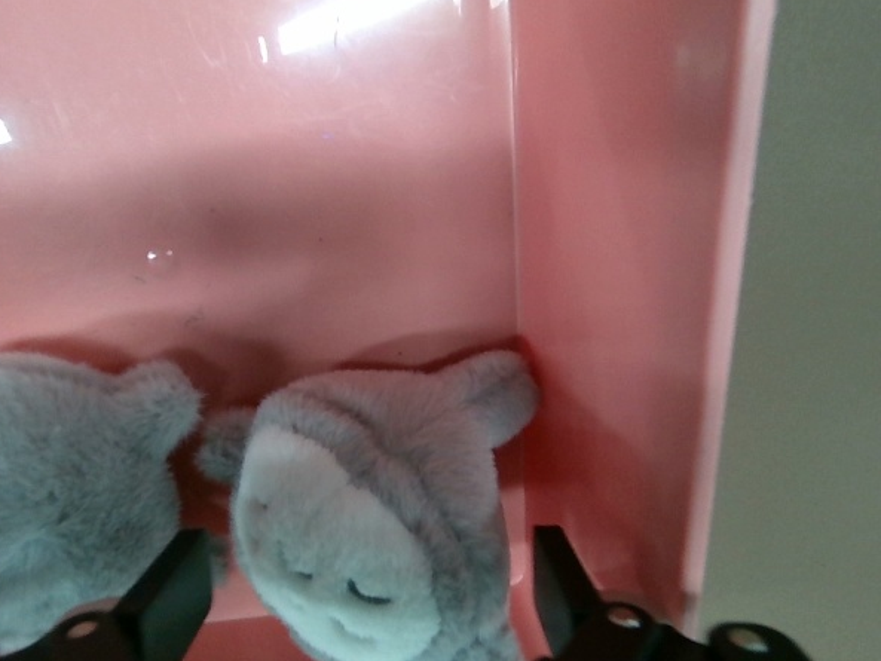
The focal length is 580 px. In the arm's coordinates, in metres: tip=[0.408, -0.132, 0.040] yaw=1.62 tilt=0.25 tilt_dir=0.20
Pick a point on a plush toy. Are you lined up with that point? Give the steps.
Plush toy: pixel (367, 522)
Spot straight below the gripper: (371, 539)
Error right in the image ≈ 0.000 m
Error up in the image ≈ 0.020 m
Image right, in the arm's axes = (cos(yaw), sin(yaw)) = (cos(1.62), sin(1.62)) = (-0.049, 0.999)
Image up, in the arm's axes = (-sin(yaw), cos(yaw)) = (-0.999, -0.049)
Move = error right × image right + error up × image up = 0.000 × (-0.049, 0.999) + 0.020 × (-0.999, -0.049) = (-0.020, -0.001) m
New position = tip + move = (0.408, -0.132) + (-0.020, -0.001) = (0.388, -0.133) m
Distance to move = √((-0.020)² + (-0.001)²) = 0.02002 m
Lined up (within 0.02 m)? 0.02002 ≥ 0.02, so no
